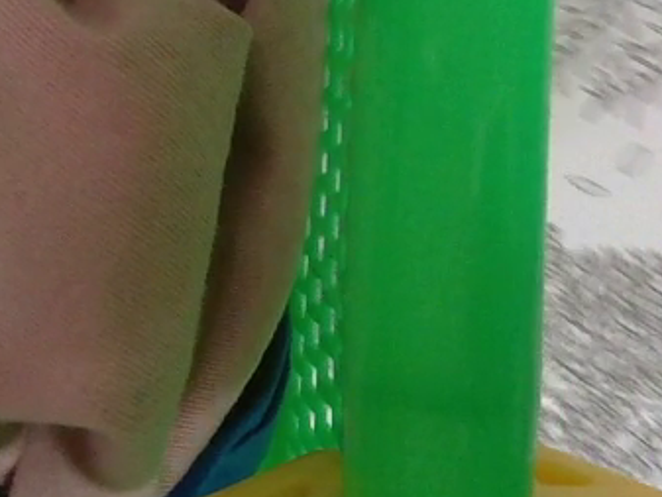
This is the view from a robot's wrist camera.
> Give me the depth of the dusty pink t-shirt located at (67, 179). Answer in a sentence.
I'd say 10.3 cm.
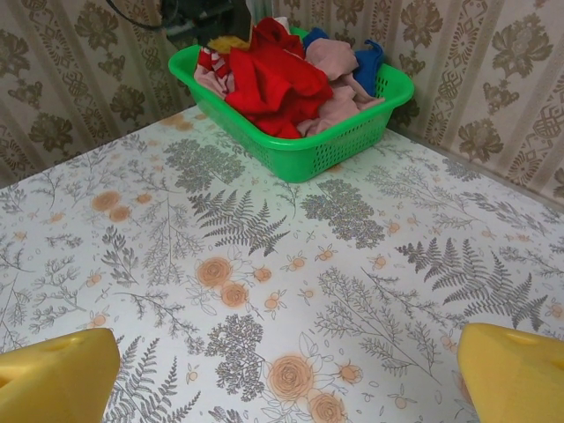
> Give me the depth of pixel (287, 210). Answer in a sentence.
I'd say 46.4 cm.
